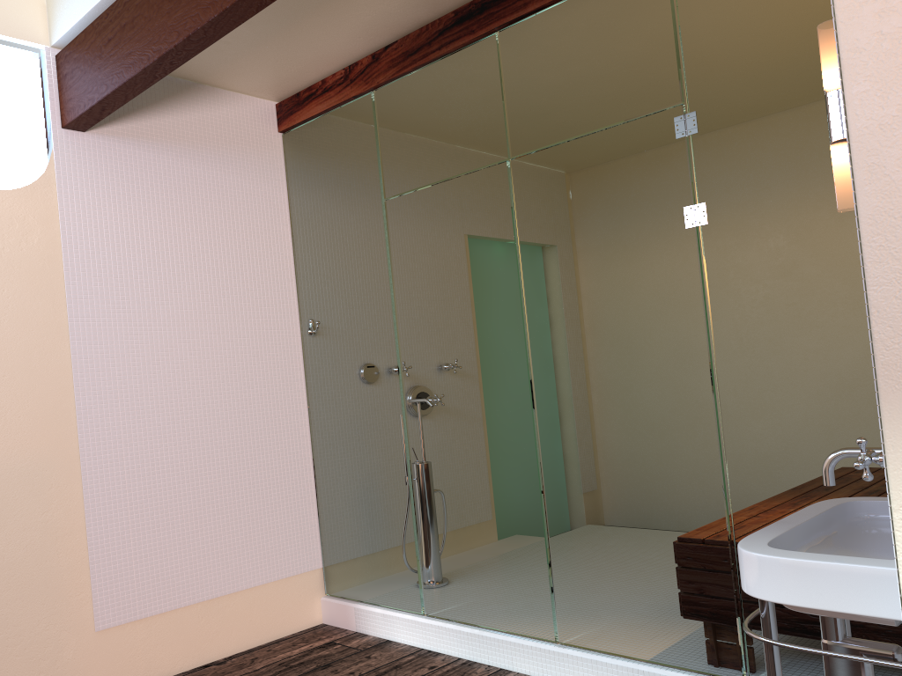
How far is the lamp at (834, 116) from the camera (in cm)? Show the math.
Edges: (825, 21), (845, 212)
Actual size: about 33.2 cm
Size in the image = sqrt((845 - 825)^2 + (212 - 21)^2) = 192 px
Focal length: about 780 px
Distance = focal length * actual size / size in the image = 780 * 33.2 / 192 = 134.9 cm
